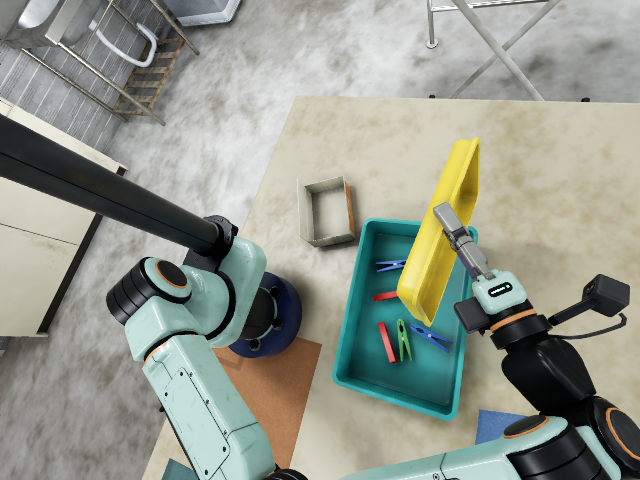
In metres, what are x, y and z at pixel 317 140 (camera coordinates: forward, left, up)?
(0.763, 0.006, 0.239)

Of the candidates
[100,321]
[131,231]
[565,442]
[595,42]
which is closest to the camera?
[565,442]

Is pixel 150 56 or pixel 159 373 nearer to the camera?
pixel 159 373

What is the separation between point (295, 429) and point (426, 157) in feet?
1.90

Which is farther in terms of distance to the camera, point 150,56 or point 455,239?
point 150,56

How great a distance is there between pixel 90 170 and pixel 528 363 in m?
0.45

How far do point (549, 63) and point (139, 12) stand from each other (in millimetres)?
2933

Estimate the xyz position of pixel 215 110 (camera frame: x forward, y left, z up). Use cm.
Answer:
(223.0, 73.3, 90.8)

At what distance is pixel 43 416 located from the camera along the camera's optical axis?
1953 mm

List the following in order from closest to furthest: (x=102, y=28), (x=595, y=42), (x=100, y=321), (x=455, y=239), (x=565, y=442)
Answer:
(x=565, y=442), (x=455, y=239), (x=595, y=42), (x=100, y=321), (x=102, y=28)

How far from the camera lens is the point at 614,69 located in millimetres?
1336

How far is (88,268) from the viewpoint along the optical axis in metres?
2.22

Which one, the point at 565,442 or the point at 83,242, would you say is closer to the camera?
the point at 565,442

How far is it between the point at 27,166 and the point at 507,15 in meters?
2.08

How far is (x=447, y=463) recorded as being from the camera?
0.703 feet

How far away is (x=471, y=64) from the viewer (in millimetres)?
1593

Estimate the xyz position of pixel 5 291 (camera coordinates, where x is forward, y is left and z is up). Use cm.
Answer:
(189.9, 187.9, -30.8)

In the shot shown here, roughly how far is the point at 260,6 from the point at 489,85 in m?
1.85

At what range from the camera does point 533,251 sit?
1.719 feet

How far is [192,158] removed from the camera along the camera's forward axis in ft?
7.11

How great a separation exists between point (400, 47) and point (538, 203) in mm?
1616

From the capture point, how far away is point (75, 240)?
7.107 feet

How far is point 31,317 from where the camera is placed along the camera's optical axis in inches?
80.43
